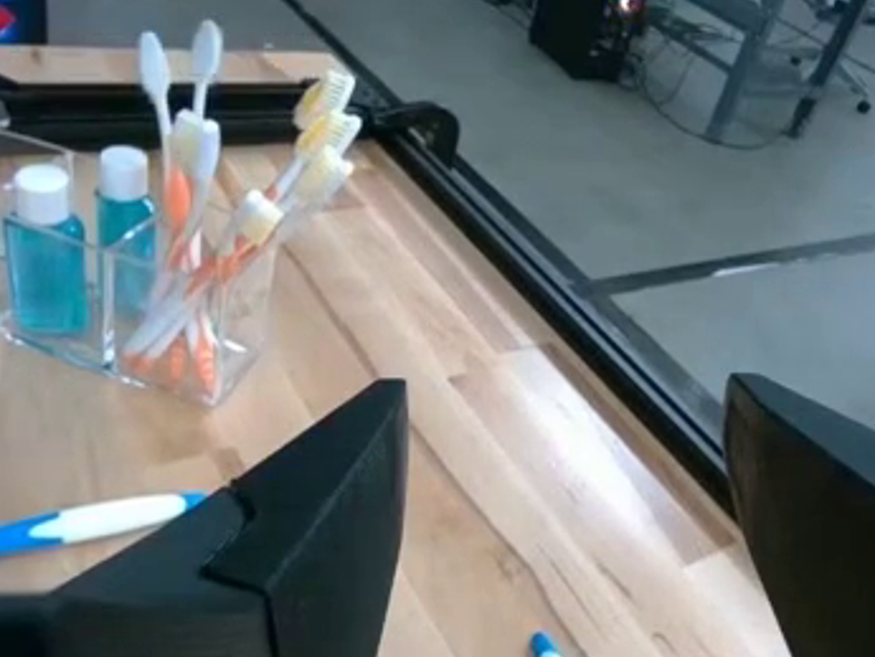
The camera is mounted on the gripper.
Prompt: What translation, sideways and vertical only, points the jaws at the white-blue toothbrush seen at <87, 523>?
Response: Left: 184 mm, down: 160 mm

Prompt: How far does the arm still need to advance before the fingertips are even with the white-blue toothbrush seen at <87, 523>?
Response: About 188 mm

